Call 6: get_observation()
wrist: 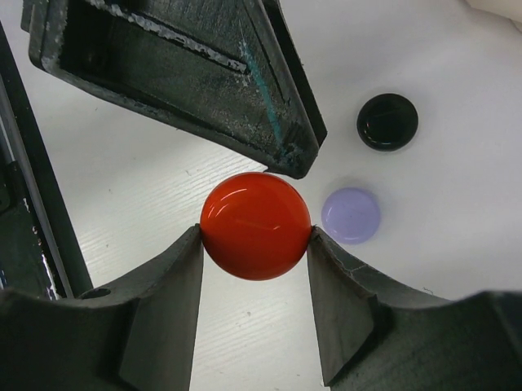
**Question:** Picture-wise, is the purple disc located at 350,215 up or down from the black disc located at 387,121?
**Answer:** Down.

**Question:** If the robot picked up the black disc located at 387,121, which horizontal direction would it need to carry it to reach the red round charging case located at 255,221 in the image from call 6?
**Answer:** Left.

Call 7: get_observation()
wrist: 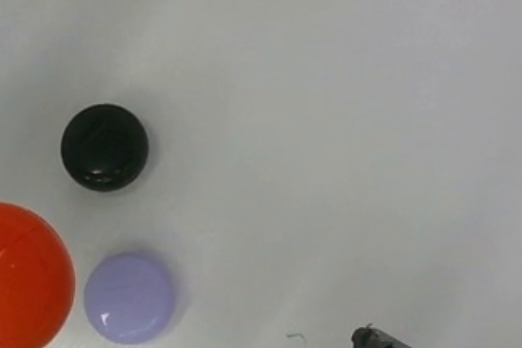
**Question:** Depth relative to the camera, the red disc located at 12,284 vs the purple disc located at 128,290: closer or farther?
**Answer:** Closer.

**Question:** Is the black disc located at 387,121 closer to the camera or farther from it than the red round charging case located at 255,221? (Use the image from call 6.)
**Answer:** Farther.

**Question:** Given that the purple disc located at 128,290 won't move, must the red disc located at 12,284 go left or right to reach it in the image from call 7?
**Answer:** Right.

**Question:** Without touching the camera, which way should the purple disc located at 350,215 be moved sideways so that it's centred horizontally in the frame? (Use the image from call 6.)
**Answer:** Left.

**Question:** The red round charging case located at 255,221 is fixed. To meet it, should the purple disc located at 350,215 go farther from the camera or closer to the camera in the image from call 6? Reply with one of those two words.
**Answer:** Closer.

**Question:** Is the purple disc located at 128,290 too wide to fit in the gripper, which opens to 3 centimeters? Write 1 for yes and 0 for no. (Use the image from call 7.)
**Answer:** 1

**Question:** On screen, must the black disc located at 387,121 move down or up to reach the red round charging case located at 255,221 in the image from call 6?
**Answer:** Down.

